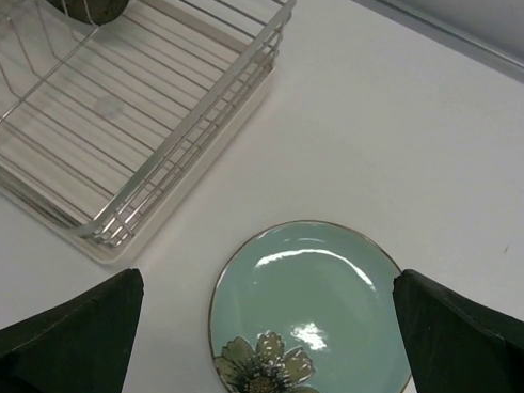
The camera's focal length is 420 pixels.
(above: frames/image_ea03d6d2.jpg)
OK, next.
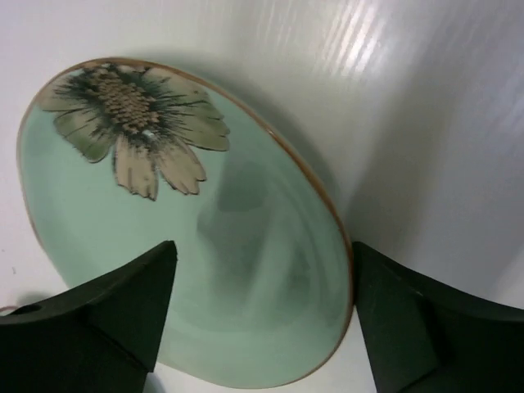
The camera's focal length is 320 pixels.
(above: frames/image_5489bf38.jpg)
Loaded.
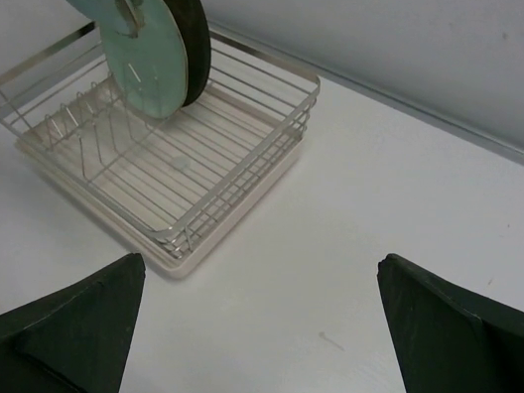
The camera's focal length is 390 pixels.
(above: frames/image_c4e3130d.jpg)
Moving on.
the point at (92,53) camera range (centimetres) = 70
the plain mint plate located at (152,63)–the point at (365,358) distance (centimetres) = 50
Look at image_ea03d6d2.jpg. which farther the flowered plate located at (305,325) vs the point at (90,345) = flowered plate located at (305,325)
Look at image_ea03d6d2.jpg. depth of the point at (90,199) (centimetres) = 44
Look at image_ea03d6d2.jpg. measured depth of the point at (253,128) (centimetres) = 49
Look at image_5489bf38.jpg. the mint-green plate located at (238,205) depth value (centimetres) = 14
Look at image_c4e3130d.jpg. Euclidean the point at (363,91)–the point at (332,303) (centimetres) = 40
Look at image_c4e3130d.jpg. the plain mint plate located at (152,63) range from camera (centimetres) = 59
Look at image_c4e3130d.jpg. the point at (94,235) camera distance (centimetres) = 56
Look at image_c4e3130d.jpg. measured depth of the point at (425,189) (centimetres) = 57
